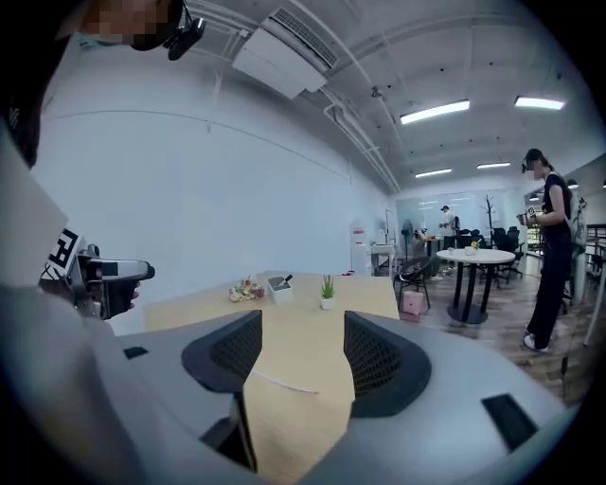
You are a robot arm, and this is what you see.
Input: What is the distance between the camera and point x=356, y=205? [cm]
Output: 288.3 centimeters
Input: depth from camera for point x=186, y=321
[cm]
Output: 40.9 centimeters
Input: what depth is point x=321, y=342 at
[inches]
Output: 13.1 inches
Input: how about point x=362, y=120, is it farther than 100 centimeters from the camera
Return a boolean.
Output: True
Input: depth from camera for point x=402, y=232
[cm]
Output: 376.4 centimeters
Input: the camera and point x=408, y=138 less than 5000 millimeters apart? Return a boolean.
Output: True
